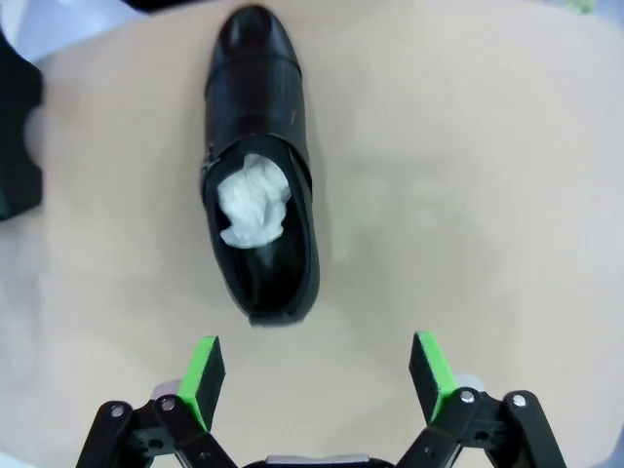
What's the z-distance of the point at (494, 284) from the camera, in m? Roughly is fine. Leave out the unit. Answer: 0.30
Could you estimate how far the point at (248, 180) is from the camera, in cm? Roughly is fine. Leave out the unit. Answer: 22
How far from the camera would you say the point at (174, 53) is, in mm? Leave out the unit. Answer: 300
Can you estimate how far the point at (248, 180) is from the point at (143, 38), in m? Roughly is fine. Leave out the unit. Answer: 0.23
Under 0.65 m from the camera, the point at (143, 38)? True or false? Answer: true
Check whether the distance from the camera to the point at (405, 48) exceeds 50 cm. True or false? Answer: false
